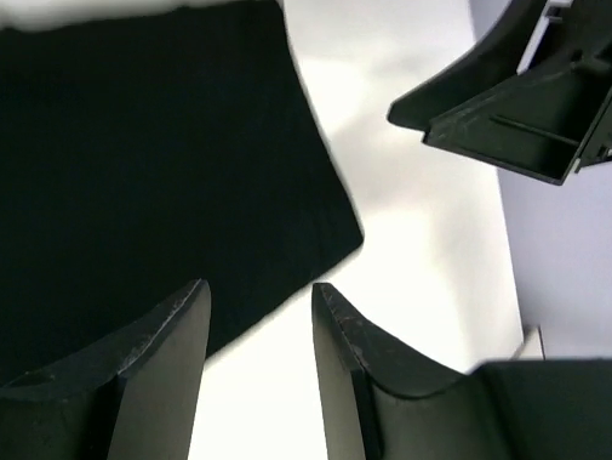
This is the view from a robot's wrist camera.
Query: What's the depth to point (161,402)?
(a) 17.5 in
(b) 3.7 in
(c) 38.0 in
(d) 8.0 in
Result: (b) 3.7 in
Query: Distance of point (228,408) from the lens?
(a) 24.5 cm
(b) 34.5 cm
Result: (b) 34.5 cm
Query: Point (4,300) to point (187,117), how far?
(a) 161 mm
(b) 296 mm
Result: (a) 161 mm
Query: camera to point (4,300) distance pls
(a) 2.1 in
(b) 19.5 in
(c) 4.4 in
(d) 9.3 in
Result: (d) 9.3 in
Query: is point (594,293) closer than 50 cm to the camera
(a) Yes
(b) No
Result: (b) No
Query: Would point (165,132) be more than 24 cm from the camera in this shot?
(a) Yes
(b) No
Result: (a) Yes
